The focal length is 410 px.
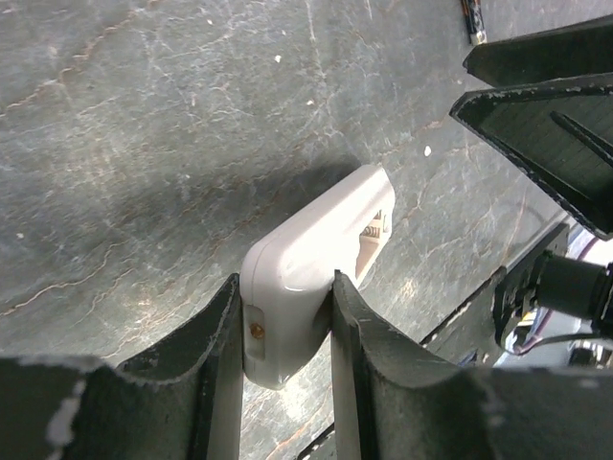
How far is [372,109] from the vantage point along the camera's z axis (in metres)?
0.224

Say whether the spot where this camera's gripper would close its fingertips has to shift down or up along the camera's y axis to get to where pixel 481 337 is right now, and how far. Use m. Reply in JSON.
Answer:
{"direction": "down", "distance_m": 0.088}

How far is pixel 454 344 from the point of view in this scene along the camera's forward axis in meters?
0.374

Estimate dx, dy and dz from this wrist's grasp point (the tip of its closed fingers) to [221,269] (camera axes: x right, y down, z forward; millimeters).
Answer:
(-30, -3, 27)

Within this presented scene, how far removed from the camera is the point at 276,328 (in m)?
0.117

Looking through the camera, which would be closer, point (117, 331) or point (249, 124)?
point (117, 331)

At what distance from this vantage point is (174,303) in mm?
164

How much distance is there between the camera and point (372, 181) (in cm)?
19.0

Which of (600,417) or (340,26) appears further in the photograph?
(340,26)

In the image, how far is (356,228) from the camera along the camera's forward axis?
0.526 ft

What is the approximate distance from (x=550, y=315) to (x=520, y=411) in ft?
1.830

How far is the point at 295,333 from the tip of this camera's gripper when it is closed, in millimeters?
29

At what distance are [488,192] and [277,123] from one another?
0.245 meters

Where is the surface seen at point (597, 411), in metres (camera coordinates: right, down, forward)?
(0.023, 0.014, 0.033)

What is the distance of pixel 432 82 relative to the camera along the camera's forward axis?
259 mm

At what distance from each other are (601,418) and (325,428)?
0.061 meters

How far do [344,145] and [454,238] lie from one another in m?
0.158

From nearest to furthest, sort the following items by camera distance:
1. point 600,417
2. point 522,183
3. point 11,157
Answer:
point 600,417 → point 11,157 → point 522,183

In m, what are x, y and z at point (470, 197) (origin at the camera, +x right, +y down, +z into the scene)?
(0.131, -0.026, 0.333)

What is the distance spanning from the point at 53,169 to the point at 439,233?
0.842 feet

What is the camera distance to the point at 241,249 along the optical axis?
18.2 centimetres

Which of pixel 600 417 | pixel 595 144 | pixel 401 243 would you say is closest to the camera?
pixel 600 417

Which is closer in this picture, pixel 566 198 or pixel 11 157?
pixel 11 157

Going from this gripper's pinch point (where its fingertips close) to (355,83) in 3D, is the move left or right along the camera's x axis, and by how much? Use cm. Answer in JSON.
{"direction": "right", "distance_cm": 3.2}

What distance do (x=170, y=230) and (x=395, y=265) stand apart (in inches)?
6.48

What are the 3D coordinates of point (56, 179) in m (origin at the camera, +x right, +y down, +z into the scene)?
(-0.077, -0.016, 0.124)

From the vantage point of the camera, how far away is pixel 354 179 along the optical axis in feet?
0.607
